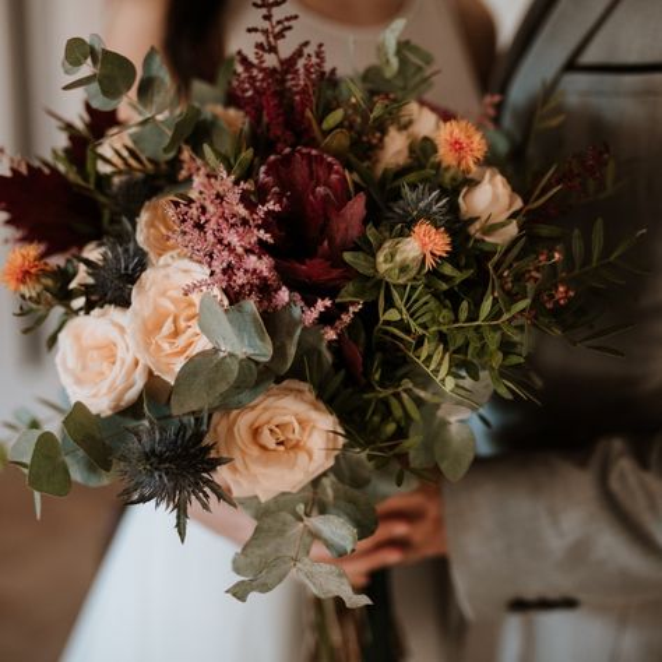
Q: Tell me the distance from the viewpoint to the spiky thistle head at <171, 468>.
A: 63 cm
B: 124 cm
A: A
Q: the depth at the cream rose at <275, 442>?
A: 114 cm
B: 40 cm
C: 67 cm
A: C
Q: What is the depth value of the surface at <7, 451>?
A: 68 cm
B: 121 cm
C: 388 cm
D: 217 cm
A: A
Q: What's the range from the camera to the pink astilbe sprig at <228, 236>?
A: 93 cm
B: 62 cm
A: B
